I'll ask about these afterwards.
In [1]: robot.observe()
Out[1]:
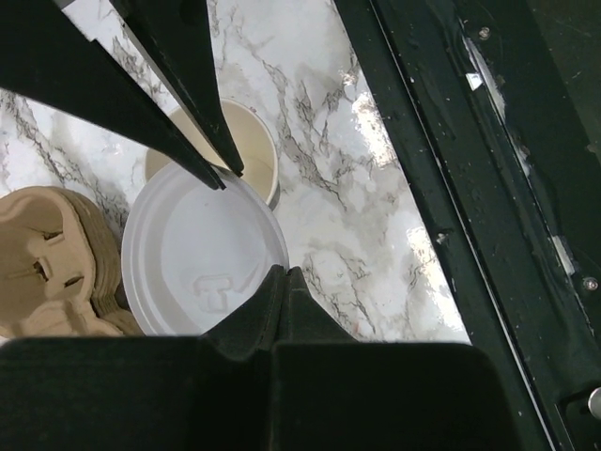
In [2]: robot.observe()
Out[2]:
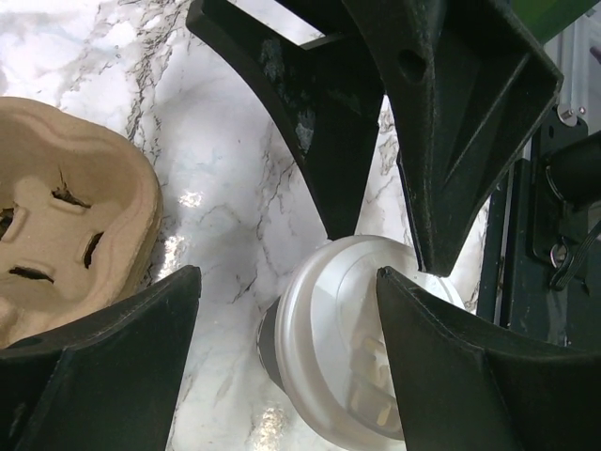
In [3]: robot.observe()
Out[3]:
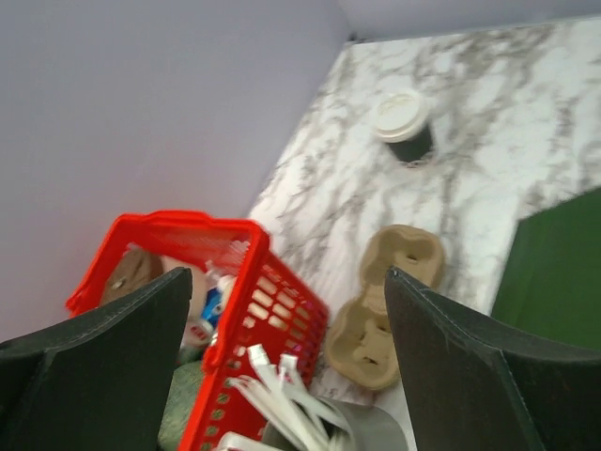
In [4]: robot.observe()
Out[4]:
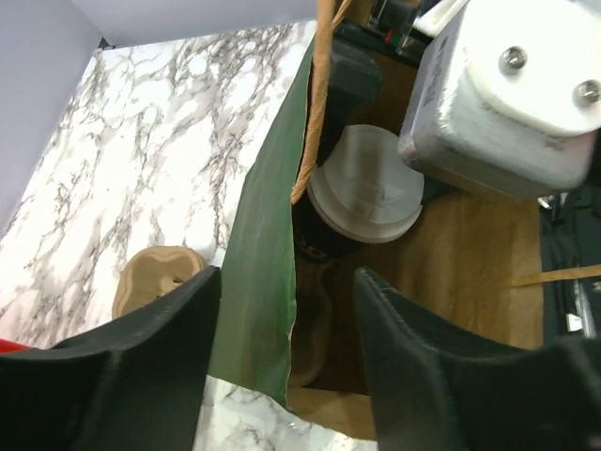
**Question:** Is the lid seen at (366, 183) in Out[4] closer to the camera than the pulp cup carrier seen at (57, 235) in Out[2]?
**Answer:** No

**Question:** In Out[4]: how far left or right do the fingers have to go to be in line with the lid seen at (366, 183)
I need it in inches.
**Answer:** 2.0 inches to the right

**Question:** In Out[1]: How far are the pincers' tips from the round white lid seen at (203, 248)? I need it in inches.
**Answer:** 1.7 inches

